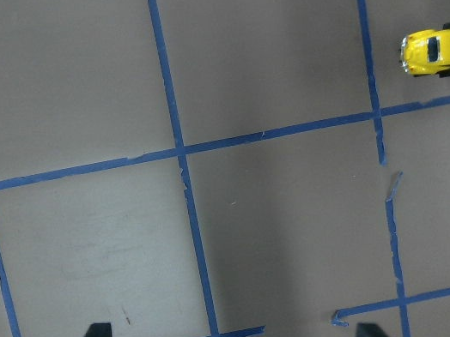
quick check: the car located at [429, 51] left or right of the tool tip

right

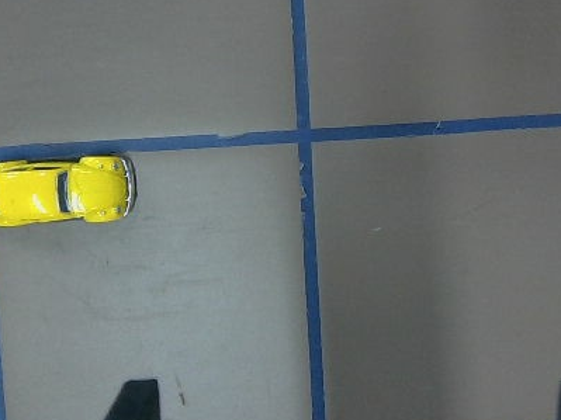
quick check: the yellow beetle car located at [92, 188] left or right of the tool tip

left

